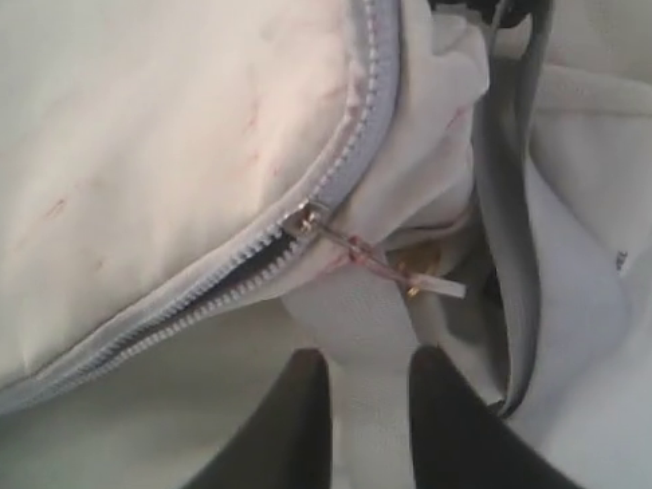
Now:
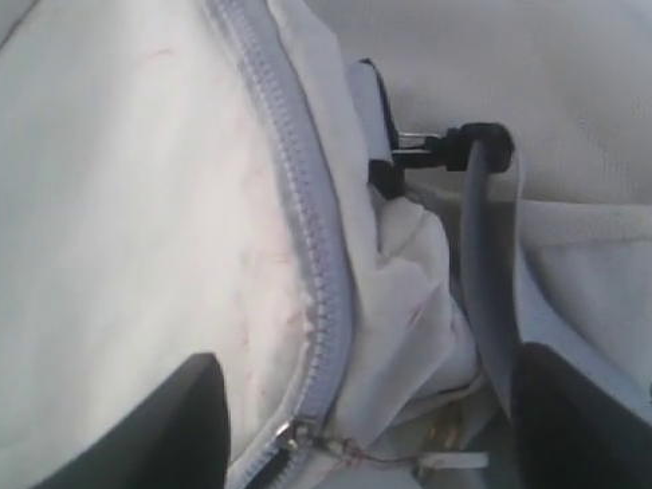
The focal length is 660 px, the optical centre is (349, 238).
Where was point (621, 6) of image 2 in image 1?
out of view
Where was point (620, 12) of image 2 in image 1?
out of view
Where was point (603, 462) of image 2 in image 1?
on the gripper
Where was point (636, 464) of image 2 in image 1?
on the gripper
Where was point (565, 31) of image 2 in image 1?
out of view
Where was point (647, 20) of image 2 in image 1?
out of view
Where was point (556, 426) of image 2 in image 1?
on the gripper
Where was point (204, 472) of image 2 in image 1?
on the gripper
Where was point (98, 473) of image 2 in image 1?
on the gripper
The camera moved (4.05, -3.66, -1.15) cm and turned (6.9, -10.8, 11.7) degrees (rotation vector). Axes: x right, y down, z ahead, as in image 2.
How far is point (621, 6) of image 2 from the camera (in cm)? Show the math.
Same point in image 1: out of view, so can't triangulate
Estimated depth ≈ 26.6 cm
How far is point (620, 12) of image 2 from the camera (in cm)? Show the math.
Same point in image 1: out of view, so can't triangulate
Estimated depth ≈ 26.5 cm
